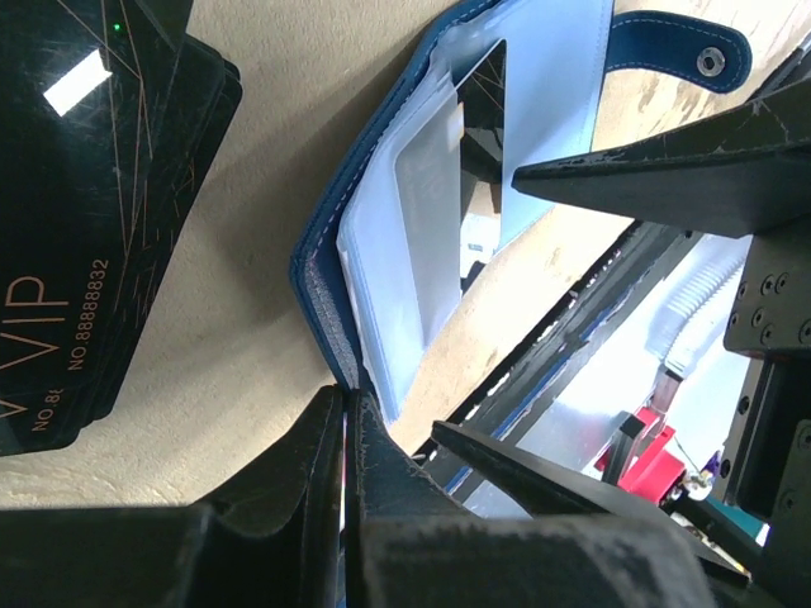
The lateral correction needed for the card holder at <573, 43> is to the right.
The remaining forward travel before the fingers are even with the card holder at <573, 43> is 9.0 cm.
